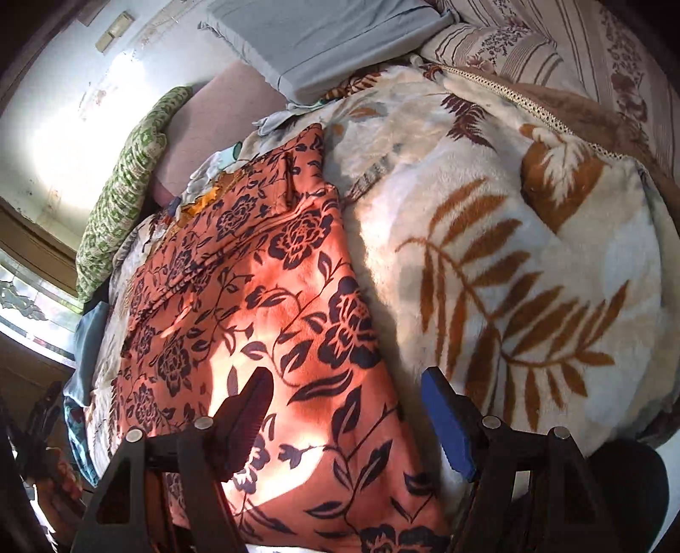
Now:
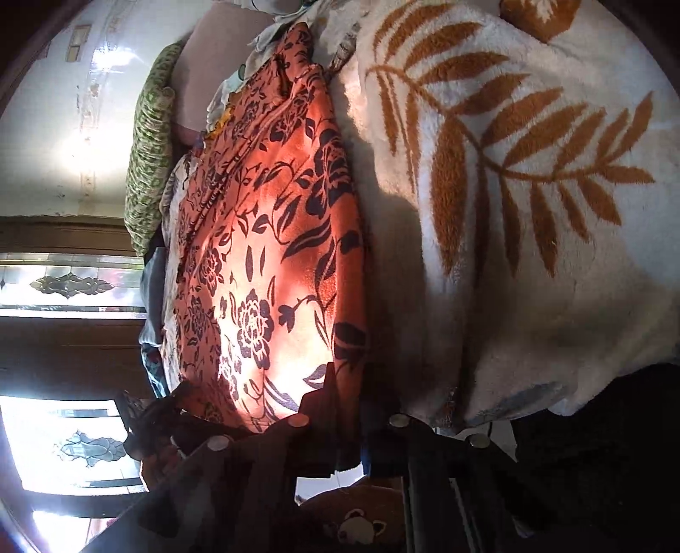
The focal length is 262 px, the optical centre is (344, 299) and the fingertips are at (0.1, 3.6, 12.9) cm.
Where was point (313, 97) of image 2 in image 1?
[330, 228]
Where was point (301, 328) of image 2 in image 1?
[311, 470]
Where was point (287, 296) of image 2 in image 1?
[294, 437]
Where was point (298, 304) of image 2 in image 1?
[308, 448]
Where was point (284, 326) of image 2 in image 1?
[286, 463]
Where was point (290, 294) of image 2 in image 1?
[297, 436]
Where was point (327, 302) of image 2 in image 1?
[349, 453]
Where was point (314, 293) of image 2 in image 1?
[333, 443]
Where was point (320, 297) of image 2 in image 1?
[340, 448]
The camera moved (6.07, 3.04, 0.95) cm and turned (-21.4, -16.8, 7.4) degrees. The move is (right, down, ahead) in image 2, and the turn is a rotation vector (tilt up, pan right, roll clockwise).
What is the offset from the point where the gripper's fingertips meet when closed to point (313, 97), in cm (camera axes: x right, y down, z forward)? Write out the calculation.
Match in image 1: (330, 228)
Lens distortion: too large to triangulate
Depth by eye ≈ 17.0 cm
Right of the camera ≈ -2.6 cm
Down from the camera ≈ -16.9 cm
From the fingertips = (right, down, depth) - fingertips = (-2.6, -16.9, 17.0) - (0.1, 3.6, 12.9) = (-2.7, -20.5, 4.1) cm
Between the fingers? no
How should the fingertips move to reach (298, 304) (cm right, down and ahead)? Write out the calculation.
Match in image 1: (308, 448)
Lens distortion: large, but it has little effect on this depth
Corrected for the turn = (308, 448) rotated by (21.4, 16.8, -7.4) degrees = (397, 336)
Disparity in x = 397 - 298 = 99 px
Pixels from centre = 397 - 344 = 53 px
Depth = (focal length × move right - pixels from centre × move ahead) / disparity = (262 × 6.07 - 53 × 0.95) / 99 = (1590.34 - 50.35) / 99 = 1539.99 / 99 = 15.6 cm
Right of the camera = (x - centre x) × depth / focal length = (298 - 344) × 15.6 / 262 = -2.7 cm
Down from the camera = (y - centre y) × depth / focal length = (304 - 299) × 15.6 / 262 = 0.3 cm
From the fingertips = (right, down, depth) - fingertips = (-2.7, 0.3, 15.6) - (0.1, 3.6, 12.9) = (-2.8, -3.3, 2.7) cm
Between the fingers? no
